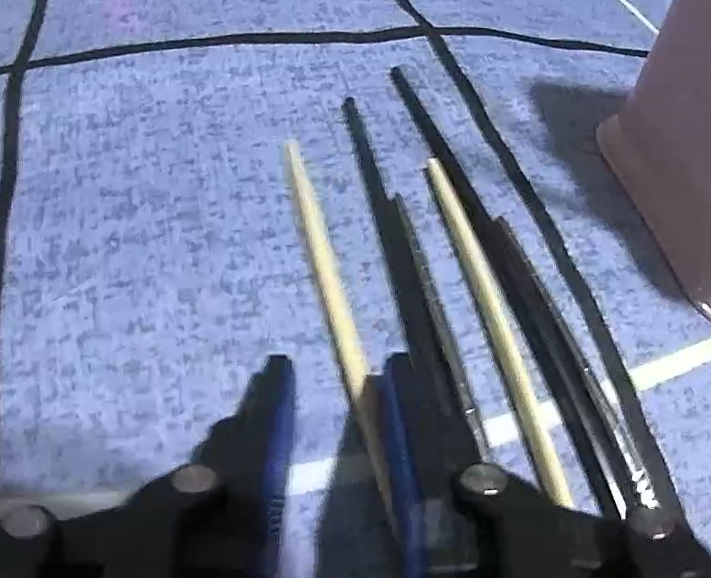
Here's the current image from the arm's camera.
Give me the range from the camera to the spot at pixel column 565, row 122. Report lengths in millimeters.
Around 199mm.
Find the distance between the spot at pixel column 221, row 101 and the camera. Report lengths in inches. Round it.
Around 7in.
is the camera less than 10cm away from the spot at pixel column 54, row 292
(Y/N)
N.
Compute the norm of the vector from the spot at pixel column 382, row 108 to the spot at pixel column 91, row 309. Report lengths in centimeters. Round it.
Around 12cm.
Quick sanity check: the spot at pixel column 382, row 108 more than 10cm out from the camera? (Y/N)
Y.
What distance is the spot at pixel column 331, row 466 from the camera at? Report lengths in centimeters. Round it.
Around 12cm.
